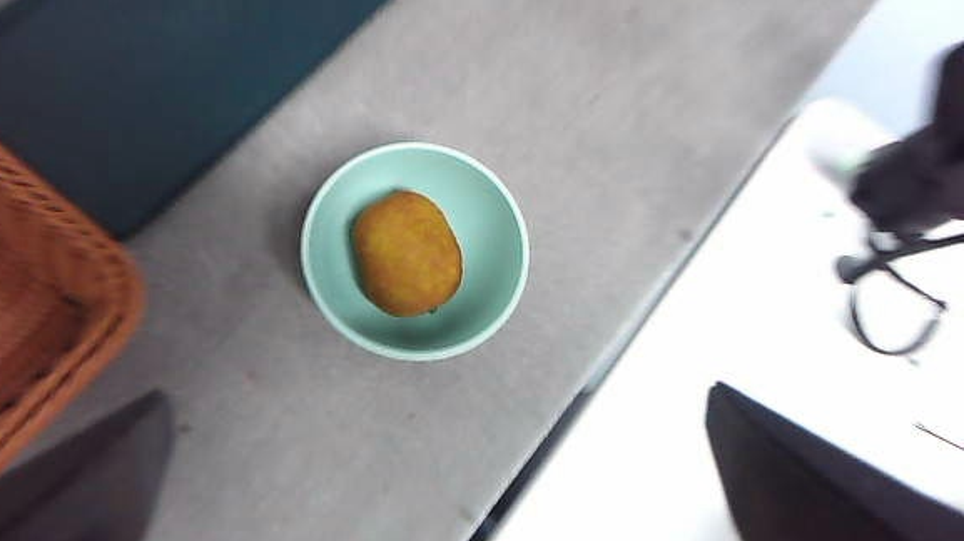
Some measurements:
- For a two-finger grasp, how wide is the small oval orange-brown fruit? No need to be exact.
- 6 cm
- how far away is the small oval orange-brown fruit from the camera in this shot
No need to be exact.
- 41 cm
